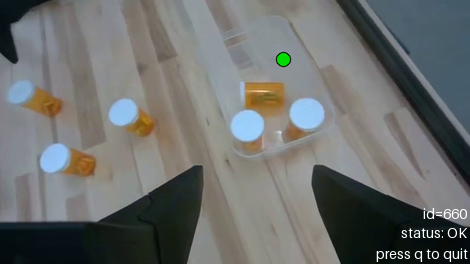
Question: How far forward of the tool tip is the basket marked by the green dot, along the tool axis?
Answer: 34.9 centimetres.

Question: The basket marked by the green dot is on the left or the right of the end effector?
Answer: Right.

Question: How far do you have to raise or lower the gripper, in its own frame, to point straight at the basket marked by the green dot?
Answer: 3.1 centimetres up.

